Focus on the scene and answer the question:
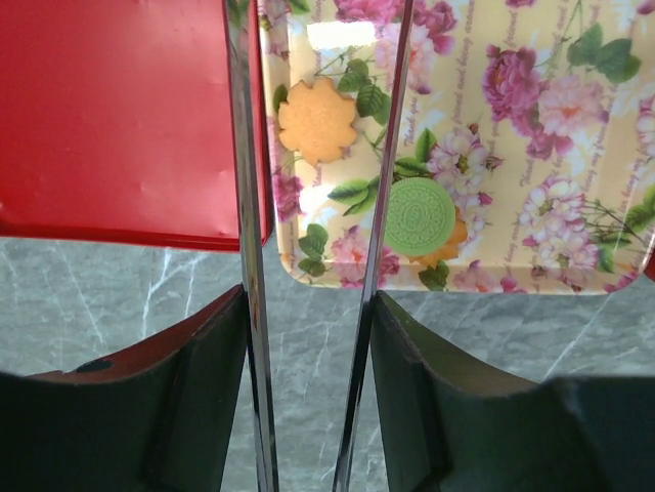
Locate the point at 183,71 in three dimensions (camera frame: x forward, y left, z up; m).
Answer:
(0.223, 0.080, 0.099)

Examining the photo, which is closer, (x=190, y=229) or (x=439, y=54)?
(x=439, y=54)

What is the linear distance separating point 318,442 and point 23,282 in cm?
26.4

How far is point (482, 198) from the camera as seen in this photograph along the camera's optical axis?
0.232 m

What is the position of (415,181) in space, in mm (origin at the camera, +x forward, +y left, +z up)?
(223, -50, 37)

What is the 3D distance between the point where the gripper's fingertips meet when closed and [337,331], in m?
0.144

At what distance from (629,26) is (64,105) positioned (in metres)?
0.307

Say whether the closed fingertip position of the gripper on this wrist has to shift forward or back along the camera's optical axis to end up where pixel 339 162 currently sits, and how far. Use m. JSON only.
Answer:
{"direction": "forward", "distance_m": 0.083}

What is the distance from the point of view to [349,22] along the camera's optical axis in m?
0.202

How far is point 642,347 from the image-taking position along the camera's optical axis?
26.6 cm

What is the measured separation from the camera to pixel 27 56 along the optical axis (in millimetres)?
229

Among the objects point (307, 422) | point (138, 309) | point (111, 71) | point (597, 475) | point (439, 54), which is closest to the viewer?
point (597, 475)

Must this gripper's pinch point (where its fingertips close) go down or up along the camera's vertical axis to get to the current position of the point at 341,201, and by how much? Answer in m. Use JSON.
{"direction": "up", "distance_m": 0.046}

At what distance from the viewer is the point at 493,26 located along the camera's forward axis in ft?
0.640

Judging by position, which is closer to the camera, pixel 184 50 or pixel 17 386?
pixel 17 386

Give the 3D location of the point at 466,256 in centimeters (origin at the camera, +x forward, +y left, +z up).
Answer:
(24.9, -8.7, -0.5)

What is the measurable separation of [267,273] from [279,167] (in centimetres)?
7.8

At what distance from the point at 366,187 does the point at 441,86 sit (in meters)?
0.067

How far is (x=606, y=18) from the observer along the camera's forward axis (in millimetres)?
190

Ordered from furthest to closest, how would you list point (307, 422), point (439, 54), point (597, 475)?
point (307, 422) > point (439, 54) > point (597, 475)

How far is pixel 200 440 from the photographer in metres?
0.093

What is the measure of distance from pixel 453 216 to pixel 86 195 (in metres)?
0.232

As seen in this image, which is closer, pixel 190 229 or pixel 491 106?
pixel 491 106

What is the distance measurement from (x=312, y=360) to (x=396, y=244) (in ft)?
0.404

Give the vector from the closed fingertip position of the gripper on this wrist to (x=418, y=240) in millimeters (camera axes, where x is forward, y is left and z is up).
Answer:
(73, -57, 22)

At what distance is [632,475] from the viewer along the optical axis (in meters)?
0.029

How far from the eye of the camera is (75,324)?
310 mm
